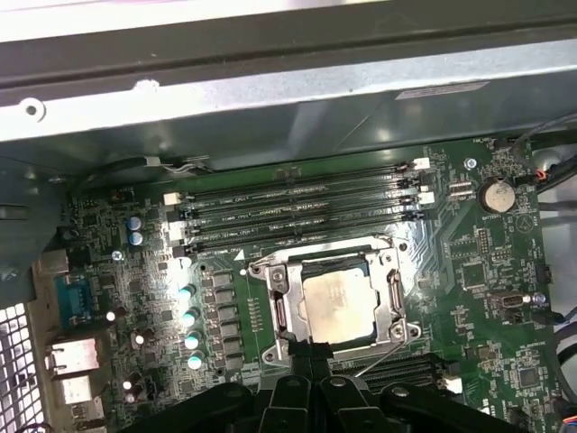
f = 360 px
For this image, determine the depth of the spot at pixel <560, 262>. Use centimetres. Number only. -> 25.3
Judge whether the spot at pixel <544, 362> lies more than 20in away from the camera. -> No
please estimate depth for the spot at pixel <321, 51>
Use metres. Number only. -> 0.075
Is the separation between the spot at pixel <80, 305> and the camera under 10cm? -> No
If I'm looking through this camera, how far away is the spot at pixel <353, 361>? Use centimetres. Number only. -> 22.9
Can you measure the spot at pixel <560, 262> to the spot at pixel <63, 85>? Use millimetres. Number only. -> 308
